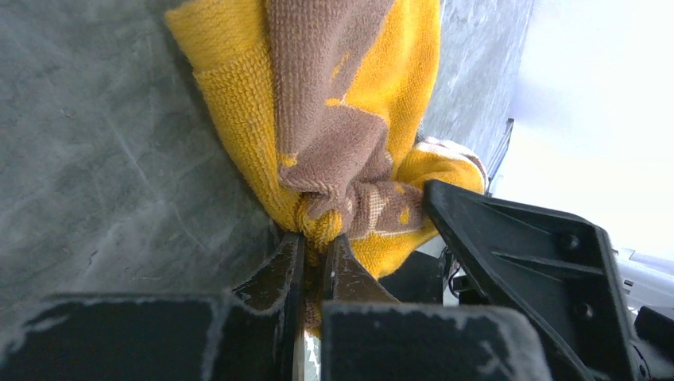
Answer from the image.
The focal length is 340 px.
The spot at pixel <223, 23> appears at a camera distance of 81 mm.
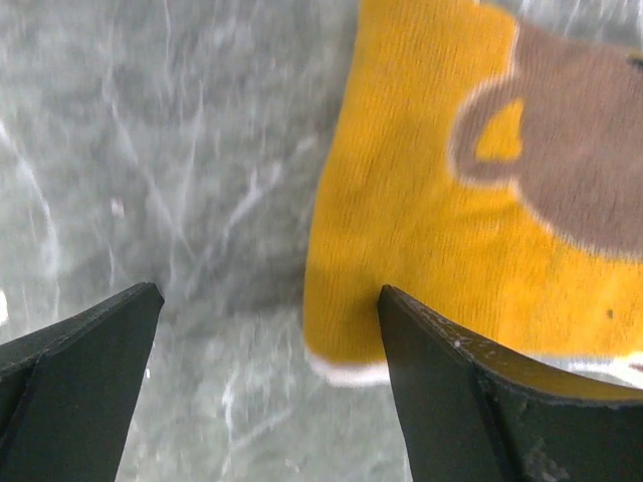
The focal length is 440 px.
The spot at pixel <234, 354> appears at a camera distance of 163 mm.
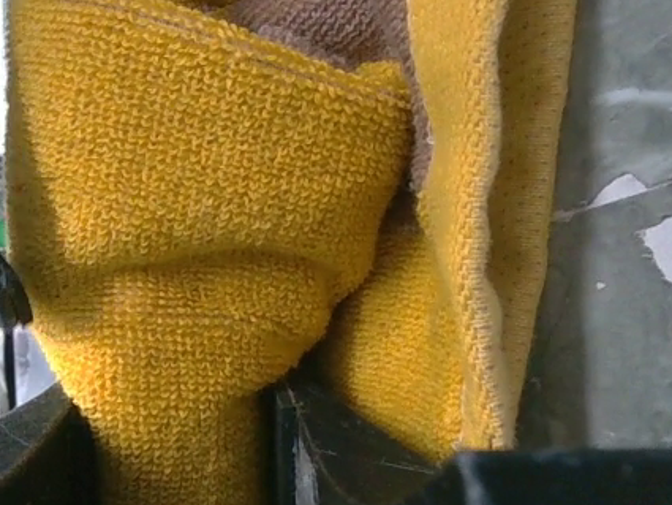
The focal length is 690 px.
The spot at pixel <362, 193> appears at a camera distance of 104 mm.
